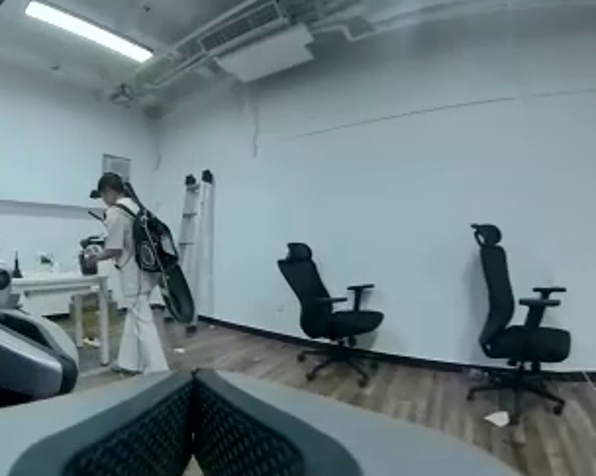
Let me check the distance from point x=273, y=339 to point x=442, y=51. [feet] Just the number.
Answer: 10.6
Let me check the distance from point x=177, y=134 to point x=398, y=30. [feet] Just the number.
Answer: 10.2
Let me check the distance from point x=457, y=277 to point x=430, y=308. [feet] Just the number.
Answer: 1.1
